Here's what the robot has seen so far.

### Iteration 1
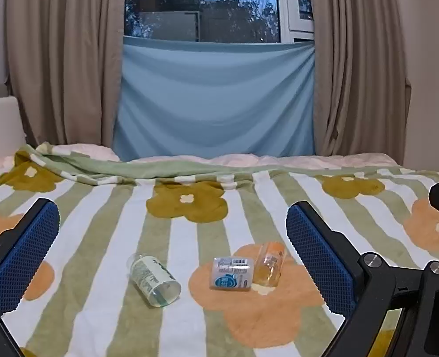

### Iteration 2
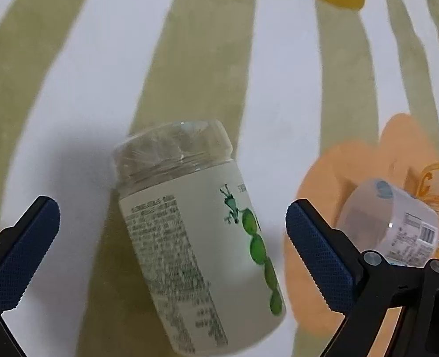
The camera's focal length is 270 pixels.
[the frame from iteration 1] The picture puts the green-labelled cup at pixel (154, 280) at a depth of 42.9 cm.
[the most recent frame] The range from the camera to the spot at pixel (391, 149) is 22.6 cm.
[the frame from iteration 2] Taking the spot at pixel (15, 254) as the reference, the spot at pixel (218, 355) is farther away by 3.4 cm.
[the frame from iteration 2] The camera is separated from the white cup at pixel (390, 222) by 14.9 cm.
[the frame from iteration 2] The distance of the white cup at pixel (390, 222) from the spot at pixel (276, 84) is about 12.9 cm.
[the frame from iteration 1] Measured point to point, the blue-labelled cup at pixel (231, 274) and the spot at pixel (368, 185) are 62.9 cm apart.
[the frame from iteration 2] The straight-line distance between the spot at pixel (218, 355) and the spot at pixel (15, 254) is 8.8 cm.
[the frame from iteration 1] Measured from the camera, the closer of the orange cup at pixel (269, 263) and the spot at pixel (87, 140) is the orange cup at pixel (269, 263).
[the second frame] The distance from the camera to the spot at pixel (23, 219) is 7.9 cm.
